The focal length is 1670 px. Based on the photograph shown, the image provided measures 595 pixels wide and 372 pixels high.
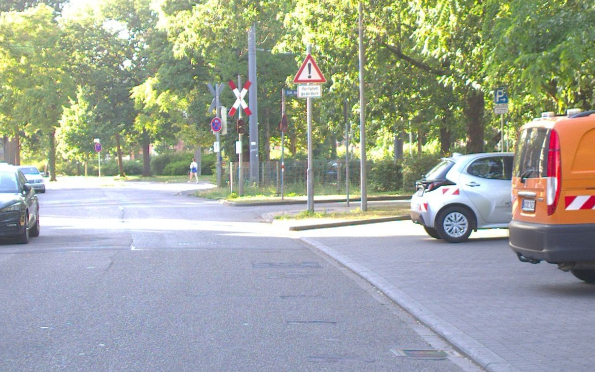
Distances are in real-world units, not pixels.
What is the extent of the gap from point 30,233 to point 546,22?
10.5 metres

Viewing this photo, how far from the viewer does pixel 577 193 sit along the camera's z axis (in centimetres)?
1739

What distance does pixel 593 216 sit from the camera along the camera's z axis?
57.1ft

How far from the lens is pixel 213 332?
1503 centimetres

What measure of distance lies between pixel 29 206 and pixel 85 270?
7.86 metres

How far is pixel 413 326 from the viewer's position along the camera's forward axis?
619 inches

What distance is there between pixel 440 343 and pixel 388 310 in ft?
9.47

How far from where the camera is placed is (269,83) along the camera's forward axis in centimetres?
6916

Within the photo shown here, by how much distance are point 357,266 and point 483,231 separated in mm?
4612

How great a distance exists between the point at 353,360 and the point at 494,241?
14876mm

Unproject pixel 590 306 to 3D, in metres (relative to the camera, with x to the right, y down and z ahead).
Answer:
(2.92, 1.19, 16.62)

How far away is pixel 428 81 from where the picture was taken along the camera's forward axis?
57047 mm

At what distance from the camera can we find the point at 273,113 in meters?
71.7

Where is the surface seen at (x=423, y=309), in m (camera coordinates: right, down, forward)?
(1.28, 1.25, 17.06)

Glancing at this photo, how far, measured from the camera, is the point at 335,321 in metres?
16.2

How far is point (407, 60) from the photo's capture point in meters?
55.8

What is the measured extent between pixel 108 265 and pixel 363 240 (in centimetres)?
697

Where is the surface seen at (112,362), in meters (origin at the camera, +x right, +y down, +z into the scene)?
(-1.42, 1.35, 12.78)
